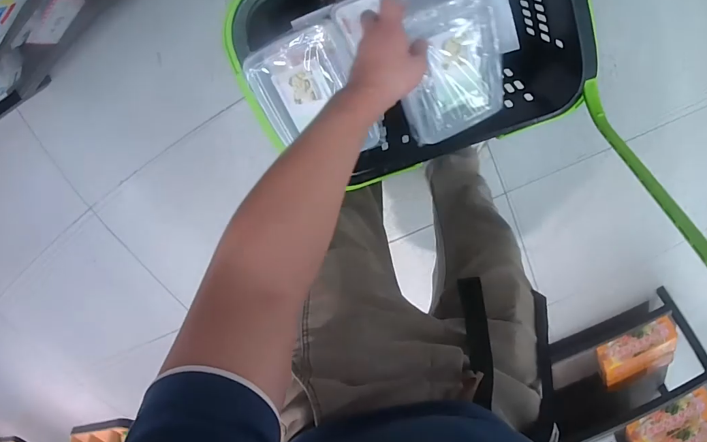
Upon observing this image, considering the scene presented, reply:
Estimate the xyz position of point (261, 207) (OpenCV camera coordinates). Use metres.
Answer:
(-0.068, -0.010, 0.304)

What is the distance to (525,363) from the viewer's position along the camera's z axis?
0.50m

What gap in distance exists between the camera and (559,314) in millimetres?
1576

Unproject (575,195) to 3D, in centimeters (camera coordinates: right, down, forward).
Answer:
(70.4, -8.3, 119.8)

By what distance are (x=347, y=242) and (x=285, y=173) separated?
295 millimetres

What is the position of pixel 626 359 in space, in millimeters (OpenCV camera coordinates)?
(1136, 593, 1412)

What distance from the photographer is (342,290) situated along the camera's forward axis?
521 millimetres

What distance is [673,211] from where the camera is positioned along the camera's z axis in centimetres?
37.4

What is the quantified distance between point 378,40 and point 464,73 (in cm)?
14.8

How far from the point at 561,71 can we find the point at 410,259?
768 mm

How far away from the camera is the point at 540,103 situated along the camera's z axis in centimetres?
61.9

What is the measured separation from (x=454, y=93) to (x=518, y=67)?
0.965 ft

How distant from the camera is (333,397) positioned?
435 millimetres

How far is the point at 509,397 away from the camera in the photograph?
1.481ft

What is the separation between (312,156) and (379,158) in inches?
15.42

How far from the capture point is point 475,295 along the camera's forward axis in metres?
0.52

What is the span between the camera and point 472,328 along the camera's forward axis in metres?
0.49
